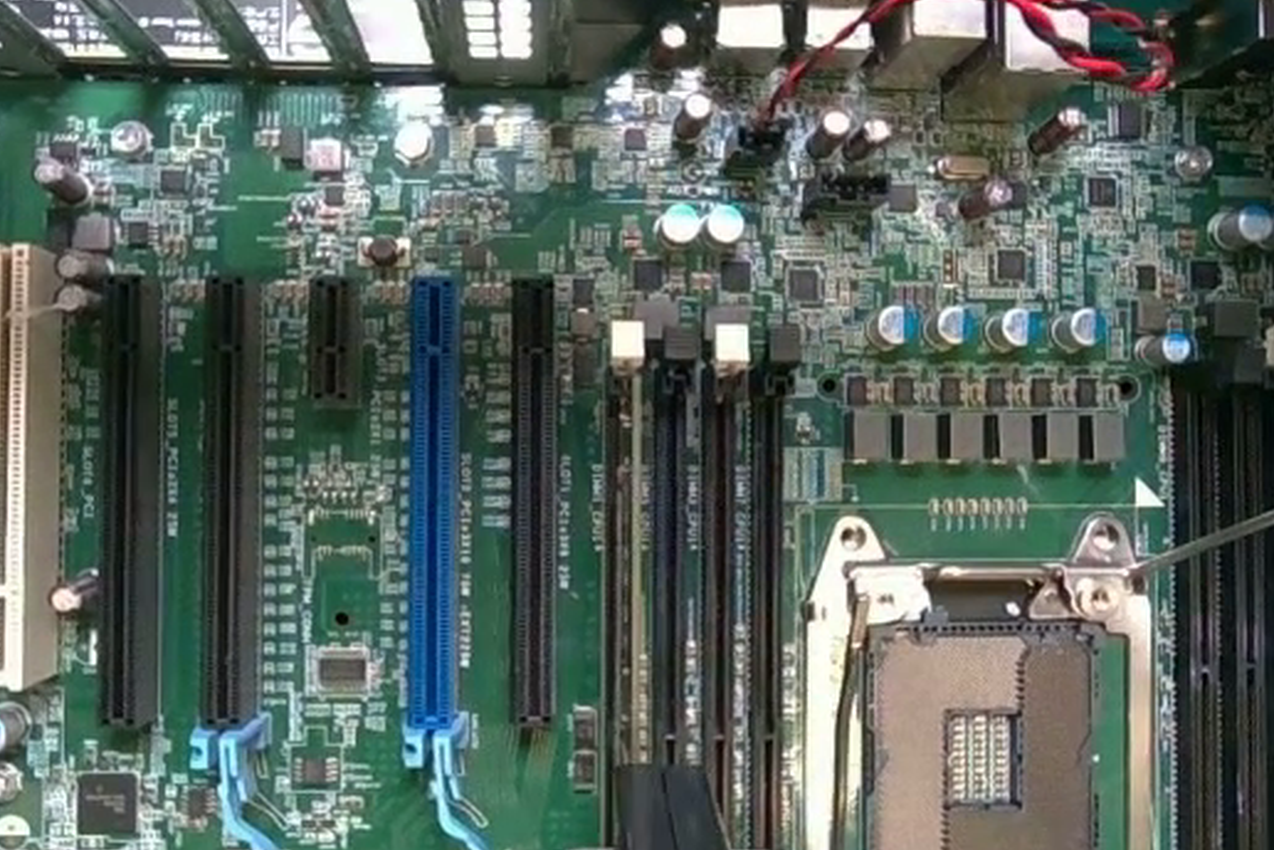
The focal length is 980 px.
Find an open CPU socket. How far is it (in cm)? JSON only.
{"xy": [983, 740], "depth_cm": 20.9}
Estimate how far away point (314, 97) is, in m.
0.206
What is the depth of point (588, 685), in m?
0.206
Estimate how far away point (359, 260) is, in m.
0.206
